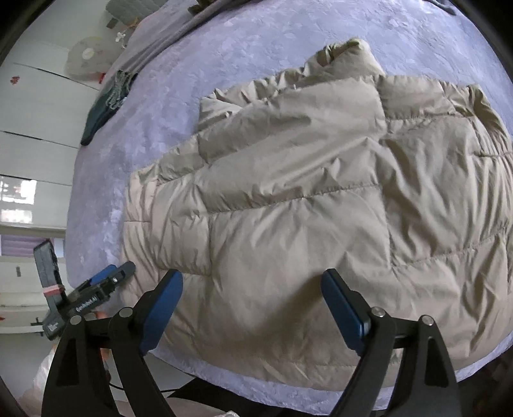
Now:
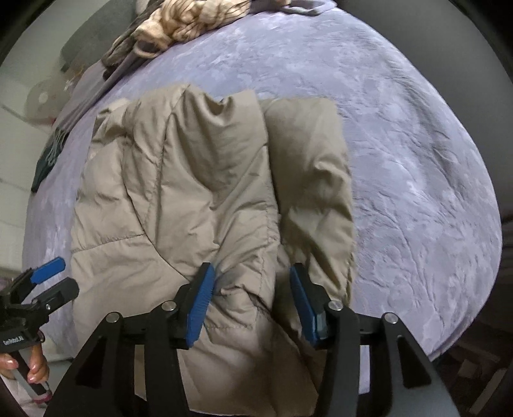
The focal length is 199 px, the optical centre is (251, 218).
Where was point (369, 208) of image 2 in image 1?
out of view
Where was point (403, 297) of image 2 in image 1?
out of view
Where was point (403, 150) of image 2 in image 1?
out of view
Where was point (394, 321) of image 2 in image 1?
on the gripper
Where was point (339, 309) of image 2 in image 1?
on the gripper
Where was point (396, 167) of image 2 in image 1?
out of view
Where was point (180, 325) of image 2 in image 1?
on the gripper
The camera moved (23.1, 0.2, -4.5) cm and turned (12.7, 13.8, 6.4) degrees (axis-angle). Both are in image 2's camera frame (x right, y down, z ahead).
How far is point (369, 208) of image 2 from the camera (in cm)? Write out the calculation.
Match in image 1: out of view, so can't triangulate
Estimated depth ≈ 17.3 cm
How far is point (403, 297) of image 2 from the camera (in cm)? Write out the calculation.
Match in image 1: out of view, so can't triangulate
Estimated depth ≈ 13.7 cm
